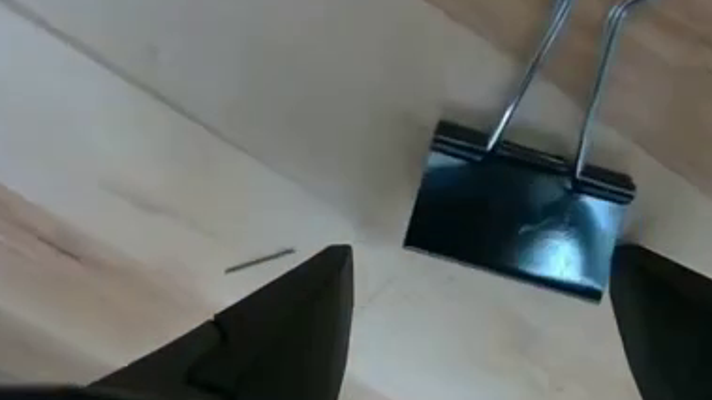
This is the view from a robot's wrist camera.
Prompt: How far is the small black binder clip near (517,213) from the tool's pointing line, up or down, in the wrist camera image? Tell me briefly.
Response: About 0.6 inches up.

